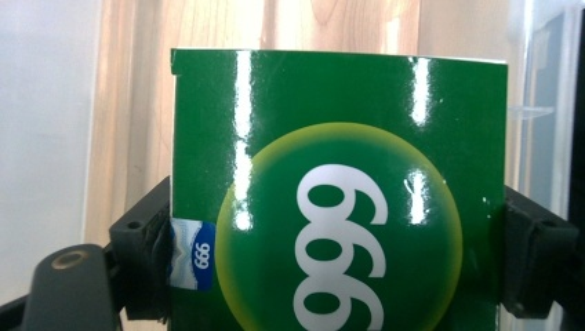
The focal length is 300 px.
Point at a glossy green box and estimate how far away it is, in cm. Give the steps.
Pixel: (338, 153)
Edge pixels: (172, 189), (502, 193)
Size in the image = √((502 - 172)² + (193 - 189)²) = 330 px
Real size ≈ 7.8 cm
Depth = focal length × real size / size in the image = 300 × 7.8 / 330 = 7.1 cm
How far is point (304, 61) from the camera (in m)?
0.068
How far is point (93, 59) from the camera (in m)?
0.191
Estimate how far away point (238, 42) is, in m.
0.187
